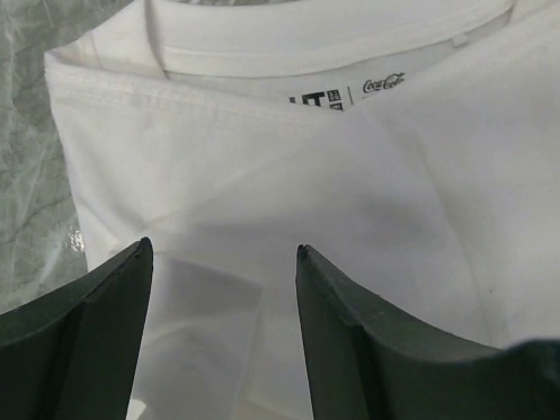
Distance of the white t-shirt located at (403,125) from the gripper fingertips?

9.0 cm

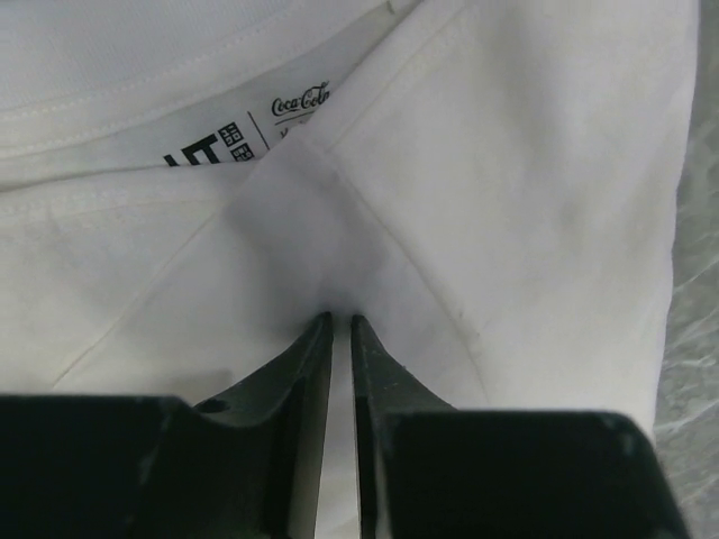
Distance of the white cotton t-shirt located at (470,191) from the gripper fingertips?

6.1 cm

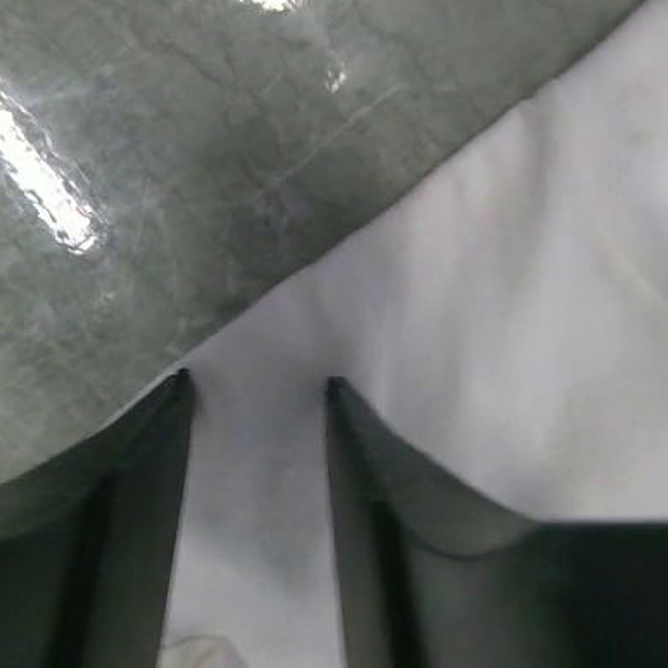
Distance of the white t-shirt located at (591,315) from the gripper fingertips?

7.7 cm

